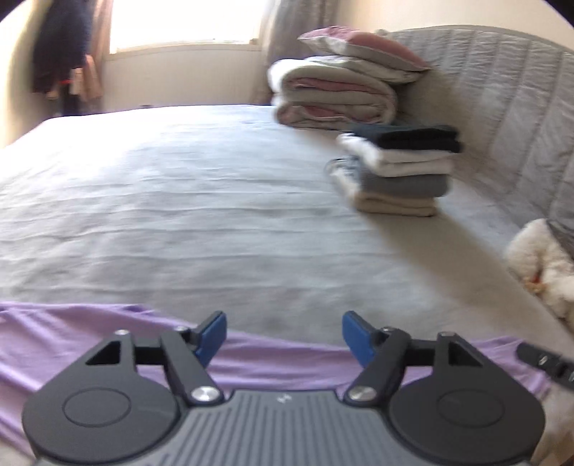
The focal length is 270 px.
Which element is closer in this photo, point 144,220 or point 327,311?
point 327,311

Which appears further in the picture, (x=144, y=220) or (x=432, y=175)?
(x=432, y=175)

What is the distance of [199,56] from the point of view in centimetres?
183.5

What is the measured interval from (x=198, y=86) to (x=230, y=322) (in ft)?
8.066

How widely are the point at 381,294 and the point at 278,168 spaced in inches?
15.12

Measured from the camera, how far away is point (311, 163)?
62.5cm

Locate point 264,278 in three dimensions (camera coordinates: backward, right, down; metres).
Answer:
(-0.299, -0.021, 0.029)

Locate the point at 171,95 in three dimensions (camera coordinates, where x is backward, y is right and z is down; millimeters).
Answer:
(-1987, -1018, -1436)

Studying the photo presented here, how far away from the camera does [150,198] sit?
1.362 feet

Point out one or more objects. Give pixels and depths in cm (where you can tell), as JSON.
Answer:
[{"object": "grey bed sheet", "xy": [179, 200], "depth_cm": 42.0}, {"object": "dark garment", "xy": [60, 47]}, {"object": "pillow", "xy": [367, 48], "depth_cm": 77.8}, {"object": "lilac garment", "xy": [272, 362], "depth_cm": 21.5}, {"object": "quilted headboard", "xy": [502, 107]}]

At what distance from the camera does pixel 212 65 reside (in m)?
1.911

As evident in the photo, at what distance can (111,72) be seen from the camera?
1.668 metres

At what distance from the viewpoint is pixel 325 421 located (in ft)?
0.165

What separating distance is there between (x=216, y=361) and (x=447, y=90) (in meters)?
1.148

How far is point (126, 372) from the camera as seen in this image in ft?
0.202

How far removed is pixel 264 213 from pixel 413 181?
0.867 feet

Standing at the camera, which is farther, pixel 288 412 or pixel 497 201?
pixel 497 201

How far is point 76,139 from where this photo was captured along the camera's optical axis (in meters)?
0.737
